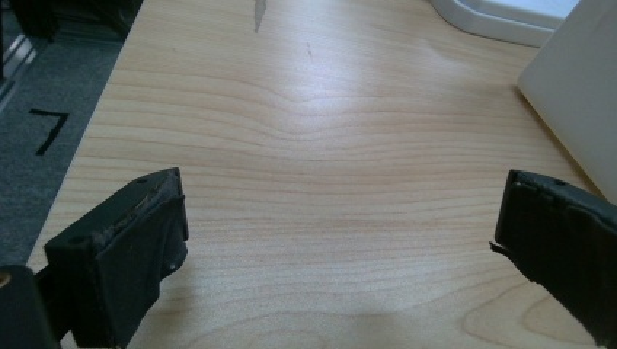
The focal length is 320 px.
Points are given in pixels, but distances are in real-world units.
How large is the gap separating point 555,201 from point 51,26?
1.441 m

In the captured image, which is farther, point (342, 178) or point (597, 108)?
point (597, 108)

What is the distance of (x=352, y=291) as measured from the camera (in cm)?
12.2

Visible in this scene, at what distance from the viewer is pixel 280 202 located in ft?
0.455

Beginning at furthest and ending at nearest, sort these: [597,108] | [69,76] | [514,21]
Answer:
[69,76]
[514,21]
[597,108]

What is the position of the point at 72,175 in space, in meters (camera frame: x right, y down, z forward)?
(-0.093, 0.000, 0.123)

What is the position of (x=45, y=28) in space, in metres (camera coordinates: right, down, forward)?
(-0.874, -0.487, 1.043)

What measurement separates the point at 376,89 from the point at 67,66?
118.3 centimetres

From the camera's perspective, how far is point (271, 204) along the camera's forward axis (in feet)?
0.450

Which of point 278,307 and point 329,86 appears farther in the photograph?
point 329,86

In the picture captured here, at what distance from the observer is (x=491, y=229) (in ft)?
0.520

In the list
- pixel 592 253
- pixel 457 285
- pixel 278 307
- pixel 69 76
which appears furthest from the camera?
pixel 69 76

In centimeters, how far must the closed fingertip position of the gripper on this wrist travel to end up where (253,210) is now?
3.9

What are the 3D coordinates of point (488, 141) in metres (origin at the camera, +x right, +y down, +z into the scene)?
(0.117, -0.022, 0.205)

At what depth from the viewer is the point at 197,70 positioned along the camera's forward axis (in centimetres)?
17.9

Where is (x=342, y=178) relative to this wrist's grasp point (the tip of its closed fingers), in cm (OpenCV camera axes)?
(0.7, -0.6, 4.2)

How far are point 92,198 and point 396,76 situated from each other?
0.651 feet

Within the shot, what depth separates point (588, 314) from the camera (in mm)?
65

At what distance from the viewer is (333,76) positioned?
20.8 centimetres

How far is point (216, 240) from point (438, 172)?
123mm

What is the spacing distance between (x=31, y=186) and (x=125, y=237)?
92.8 cm

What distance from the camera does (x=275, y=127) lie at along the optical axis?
0.166 metres

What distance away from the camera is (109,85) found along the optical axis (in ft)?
0.514

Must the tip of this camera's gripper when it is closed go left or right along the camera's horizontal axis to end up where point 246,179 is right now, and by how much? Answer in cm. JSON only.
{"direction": "left", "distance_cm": 3.7}

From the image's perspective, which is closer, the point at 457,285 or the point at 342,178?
the point at 457,285

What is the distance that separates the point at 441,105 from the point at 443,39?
0.352 ft

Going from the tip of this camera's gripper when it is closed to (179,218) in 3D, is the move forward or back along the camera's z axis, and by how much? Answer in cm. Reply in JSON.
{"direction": "back", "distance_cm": 2.8}
